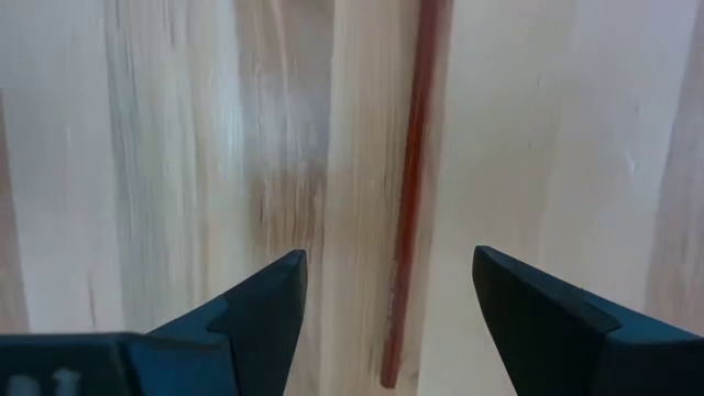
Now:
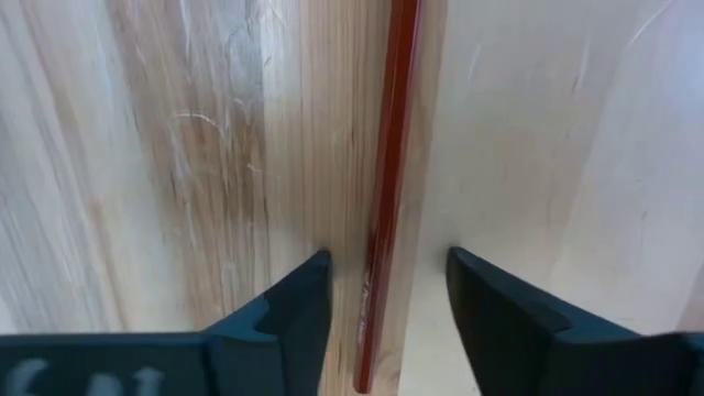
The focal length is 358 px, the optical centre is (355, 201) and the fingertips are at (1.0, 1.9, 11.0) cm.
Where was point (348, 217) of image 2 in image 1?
[379, 238]
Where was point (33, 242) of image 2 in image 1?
[157, 253]
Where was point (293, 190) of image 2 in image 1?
[342, 217]
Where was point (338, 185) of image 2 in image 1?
[373, 215]
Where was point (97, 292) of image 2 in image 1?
[191, 289]
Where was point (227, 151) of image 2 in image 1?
[300, 190]
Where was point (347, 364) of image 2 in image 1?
[376, 362]
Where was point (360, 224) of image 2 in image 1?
[389, 245]
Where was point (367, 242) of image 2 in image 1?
[392, 257]
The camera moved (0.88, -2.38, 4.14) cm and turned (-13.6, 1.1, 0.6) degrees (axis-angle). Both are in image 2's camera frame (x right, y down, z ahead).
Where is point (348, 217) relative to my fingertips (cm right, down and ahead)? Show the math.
In image 1: (379, 238)
Lens distortion: small
Without the rotation = (379, 238) rotated by (13.6, -1.1, -0.6) degrees = (372, 152)
Shift in y = 152 − 217 = -65 px
Pixels from centre = 152 − 201 = -49 px
Depth = (focal length × move down − pixels from centre × move ahead) ÷ shift = (358 × (-2.38) − (-49) × 4.14) ÷ (-65) = (-852.04 − (-202.86)) ÷ (-65) = -649.18 ÷ (-65) = 10.0 cm
Right of the camera = (x − centre x) × depth ÷ focal length = (348 − 355) × 10.0 ÷ 358 = -0.2 cm
Down from the camera = (y − centre y) × depth ÷ focal length = (217 − 201) × 10.0 ÷ 358 = 0.4 cm
From the fingertips = (right, down, depth) − fingertips = (-0.2, 0.4, 10.0) − (1.0, 1.9, 11.0) = (-1.2, -1.5, -1.0) cm
Is that point where the fingertips would close? maybe
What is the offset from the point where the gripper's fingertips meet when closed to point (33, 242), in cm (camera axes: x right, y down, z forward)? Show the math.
In image 1: (157, 253)
Lens distortion: small
Without the rotation = (157, 253) rotated by (13.6, -1.1, -0.6) degrees = (149, 170)
Shift in x = 149 − 33 = 116 px
Pixels from centre = 149 − 355 = -206 px
Depth = (focal length × move right − pixels from centre × move ahead) ÷ shift = (358 × 0.88 − (-206) × 4.14) ÷ 116 = (315.04 − (-852.84)) ÷ 116 = 1167.88 ÷ 116 = 10.1 cm
Right of the camera = (x − centre x) × depth ÷ focal length = (33 − 355) × 10.1 ÷ 358 = -9.1 cm
Down from the camera = (y − centre y) × depth ÷ focal length = (242 − 201) × 10.1 ÷ 358 = 1.2 cm
From the fingertips = (right, down, depth) − fingertips = (-9.1, 1.2, 10.1) − (1.0, 1.9, 11.0) = (-10.1, -0.7, -0.9) cm
Is that point where the fingertips would close? no
